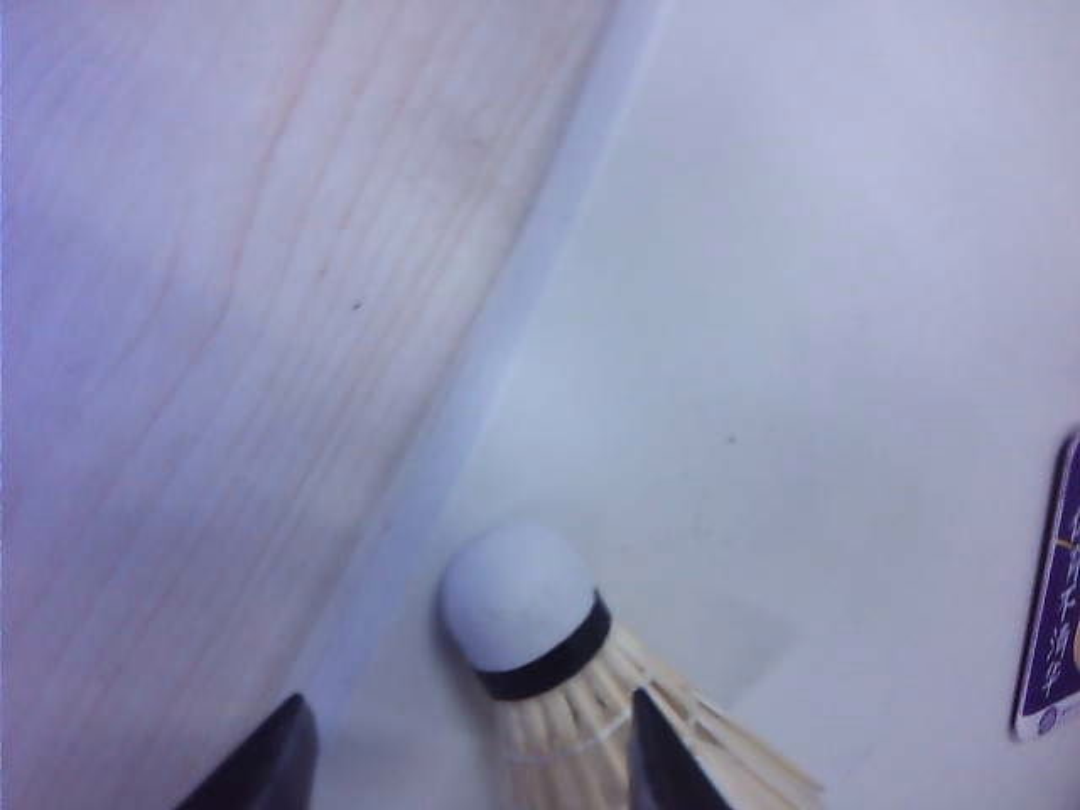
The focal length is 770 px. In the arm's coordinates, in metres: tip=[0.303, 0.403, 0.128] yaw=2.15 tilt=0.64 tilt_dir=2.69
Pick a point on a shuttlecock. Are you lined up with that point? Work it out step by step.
Shuttlecock: at (561, 667)
Where the gripper would land if lowered vertically: (282, 466)
Offset right in the image ~ 0.024 m
Offset up in the image ~ -0.014 m
Image right, in the arm's axes = (cos(yaw), sin(yaw)) = (cos(2.15), sin(2.15)) = (-0.547, 0.837)
Image up, in the arm's axes = (-sin(yaw), cos(yaw)) = (-0.837, -0.547)
Move = offset right * image right + offset up * image up = 0.024 * (-0.547, 0.837) + (-0.014) * (-0.837, -0.547) = (-0.001, 0.028) m
New position = tip + move = (0.303, 0.403) + (-0.001, 0.028) = (0.302, 0.431) m
Distance to move = sqrt((-0.001)**2 + 0.028**2) = 0.028 m
Lined up (within 0.02 m)? 0.028 >= 0.02, so no
